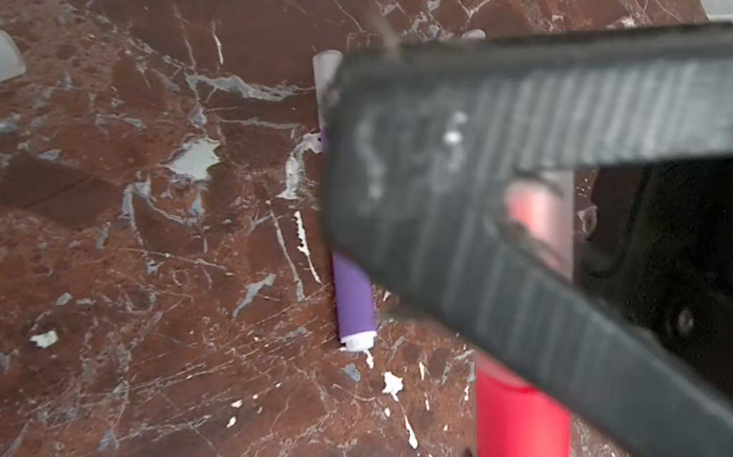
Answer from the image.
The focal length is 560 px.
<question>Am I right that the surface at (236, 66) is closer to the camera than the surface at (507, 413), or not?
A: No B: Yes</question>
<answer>A: No</answer>
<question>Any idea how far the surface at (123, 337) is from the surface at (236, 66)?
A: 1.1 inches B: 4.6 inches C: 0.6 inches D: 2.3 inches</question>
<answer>B: 4.6 inches</answer>
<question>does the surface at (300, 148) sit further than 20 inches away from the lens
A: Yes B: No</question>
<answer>B: No</answer>
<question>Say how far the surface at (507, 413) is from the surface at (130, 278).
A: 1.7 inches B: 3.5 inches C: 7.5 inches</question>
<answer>C: 7.5 inches</answer>
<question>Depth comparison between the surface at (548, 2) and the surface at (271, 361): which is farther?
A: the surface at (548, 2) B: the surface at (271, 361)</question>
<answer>A: the surface at (548, 2)</answer>
